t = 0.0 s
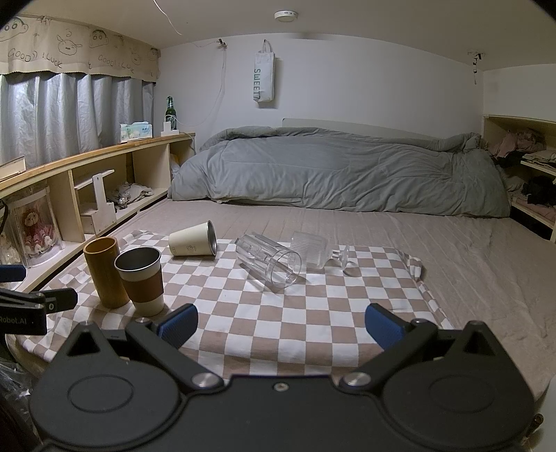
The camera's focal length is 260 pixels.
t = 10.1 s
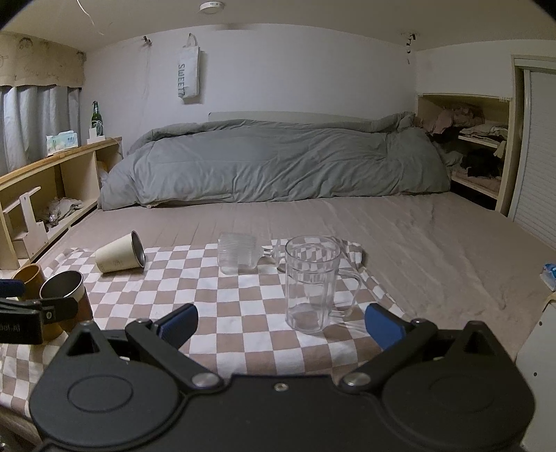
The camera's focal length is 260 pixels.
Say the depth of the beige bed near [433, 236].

0.849 metres.

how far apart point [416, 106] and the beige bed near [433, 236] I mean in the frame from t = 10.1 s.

1.205 metres.

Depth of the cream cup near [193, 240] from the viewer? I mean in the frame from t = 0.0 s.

0.575 metres.

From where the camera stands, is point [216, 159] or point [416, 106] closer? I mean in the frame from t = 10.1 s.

Point [216, 159].

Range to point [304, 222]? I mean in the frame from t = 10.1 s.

0.960 metres.

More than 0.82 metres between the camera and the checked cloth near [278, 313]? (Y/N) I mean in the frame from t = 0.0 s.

N.

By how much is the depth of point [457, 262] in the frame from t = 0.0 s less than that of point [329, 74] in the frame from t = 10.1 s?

0.605 metres.

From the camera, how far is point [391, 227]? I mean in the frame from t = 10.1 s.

0.923 metres.

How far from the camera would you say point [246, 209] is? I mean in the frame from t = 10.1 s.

1.082 metres.

